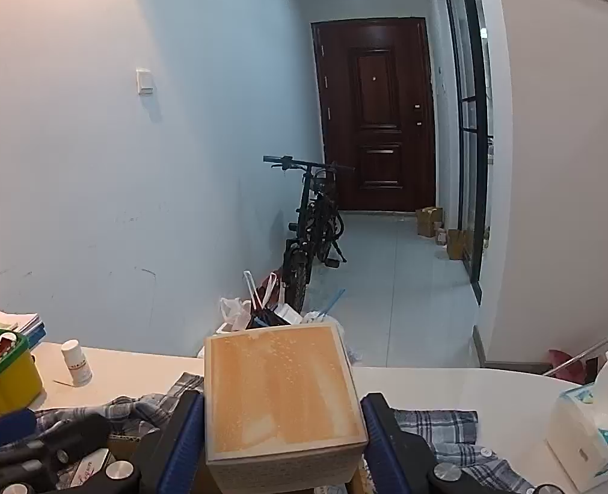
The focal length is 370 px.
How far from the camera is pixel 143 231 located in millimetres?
1197

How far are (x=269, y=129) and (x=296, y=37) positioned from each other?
1316 mm

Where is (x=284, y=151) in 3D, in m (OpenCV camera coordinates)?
(-0.140, -0.717, 2.700)

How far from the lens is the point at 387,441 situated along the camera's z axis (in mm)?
83

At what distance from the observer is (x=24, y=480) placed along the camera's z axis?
74 mm

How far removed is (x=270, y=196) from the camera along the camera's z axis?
7.958 feet

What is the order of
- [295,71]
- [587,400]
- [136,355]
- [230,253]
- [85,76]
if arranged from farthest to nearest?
1. [295,71]
2. [230,253]
3. [85,76]
4. [136,355]
5. [587,400]

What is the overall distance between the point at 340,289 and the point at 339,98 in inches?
93.76

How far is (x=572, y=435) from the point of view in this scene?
25.3cm

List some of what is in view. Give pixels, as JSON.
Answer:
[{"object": "white tissue pack", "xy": [605, 433]}]

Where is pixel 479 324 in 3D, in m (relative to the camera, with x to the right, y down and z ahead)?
(0.869, 0.349, 1.653)

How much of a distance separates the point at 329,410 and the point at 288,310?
1.668 meters

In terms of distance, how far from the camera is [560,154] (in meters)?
1.098

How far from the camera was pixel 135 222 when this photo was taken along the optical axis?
1.151m

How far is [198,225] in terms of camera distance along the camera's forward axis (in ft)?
5.119

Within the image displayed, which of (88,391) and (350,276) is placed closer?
(88,391)

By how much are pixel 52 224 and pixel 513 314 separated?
165.6cm

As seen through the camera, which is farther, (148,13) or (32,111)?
(148,13)
